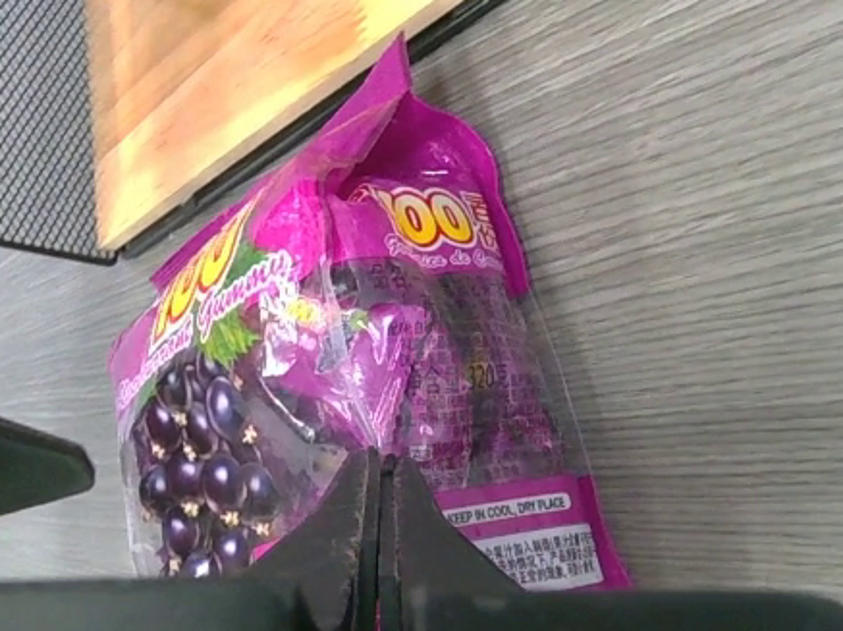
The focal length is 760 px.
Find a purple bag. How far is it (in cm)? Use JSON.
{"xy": [342, 317], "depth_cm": 15.4}
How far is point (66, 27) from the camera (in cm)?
36.4
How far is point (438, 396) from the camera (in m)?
0.153
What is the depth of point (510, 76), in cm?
20.7
